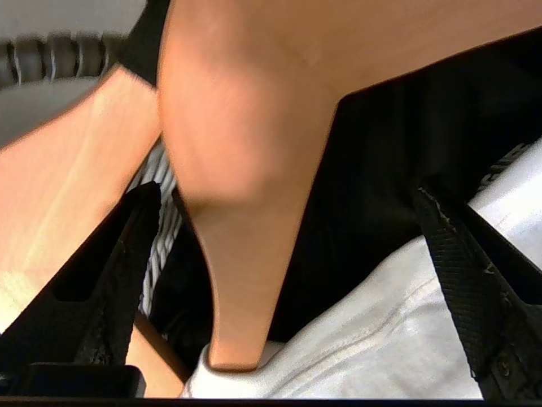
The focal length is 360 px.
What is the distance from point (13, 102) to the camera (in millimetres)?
477

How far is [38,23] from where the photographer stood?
0.438m

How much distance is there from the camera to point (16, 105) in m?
0.478

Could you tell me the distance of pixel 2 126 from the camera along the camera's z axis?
0.491 m
